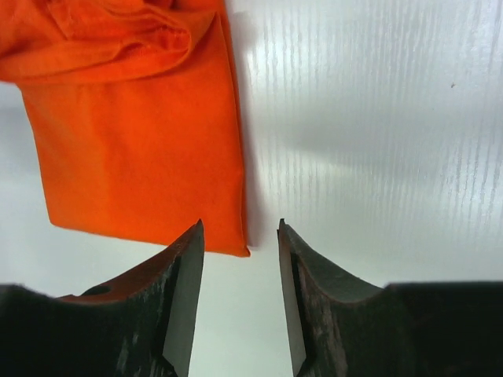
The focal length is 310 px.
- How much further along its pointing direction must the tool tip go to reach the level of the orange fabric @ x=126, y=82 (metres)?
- Along the gripper's pointing direction, the orange fabric @ x=126, y=82 lies ahead of the fingertips by 0.117 m.
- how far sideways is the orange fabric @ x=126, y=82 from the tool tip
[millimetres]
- Lining my fingers up with the orange fabric @ x=126, y=82 takes a sideways move of 81 mm to the left.
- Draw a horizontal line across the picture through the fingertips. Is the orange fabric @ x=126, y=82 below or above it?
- In the picture, the orange fabric @ x=126, y=82 is above the fingertips.
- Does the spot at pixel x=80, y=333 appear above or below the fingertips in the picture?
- In the picture, the spot at pixel x=80, y=333 is below the fingertips.
